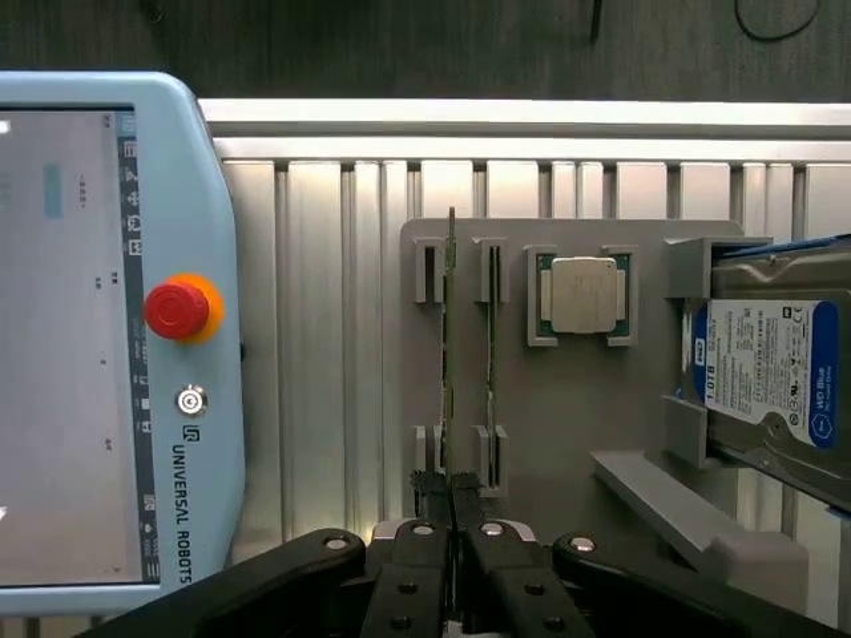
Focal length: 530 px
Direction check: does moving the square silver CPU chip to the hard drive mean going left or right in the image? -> right
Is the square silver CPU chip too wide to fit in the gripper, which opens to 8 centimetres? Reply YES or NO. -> NO.
